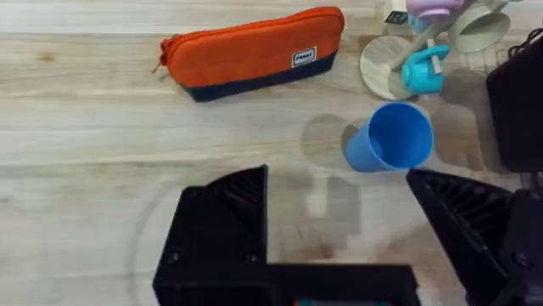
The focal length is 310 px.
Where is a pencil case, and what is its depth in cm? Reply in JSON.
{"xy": [255, 51], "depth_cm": 36.9}
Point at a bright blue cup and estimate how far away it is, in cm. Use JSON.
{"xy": [389, 138], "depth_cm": 40.8}
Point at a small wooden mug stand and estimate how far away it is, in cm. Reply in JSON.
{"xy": [386, 68], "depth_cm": 45.8}
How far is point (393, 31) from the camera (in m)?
0.480
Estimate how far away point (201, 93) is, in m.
0.409
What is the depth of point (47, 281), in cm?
37.1
